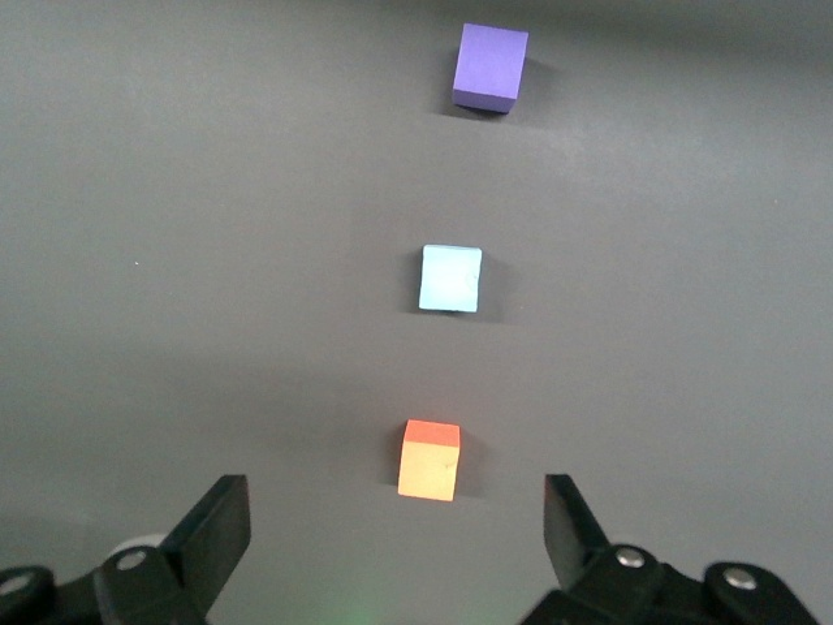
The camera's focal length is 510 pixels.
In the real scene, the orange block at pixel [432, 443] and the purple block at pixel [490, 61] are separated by 38.4 cm, point to point.
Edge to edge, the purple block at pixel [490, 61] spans 6.1 cm.
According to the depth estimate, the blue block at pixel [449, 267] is 50.1 cm from the camera.
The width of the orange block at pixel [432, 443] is 5.9 cm.
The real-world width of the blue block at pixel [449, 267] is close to 5.6 cm.
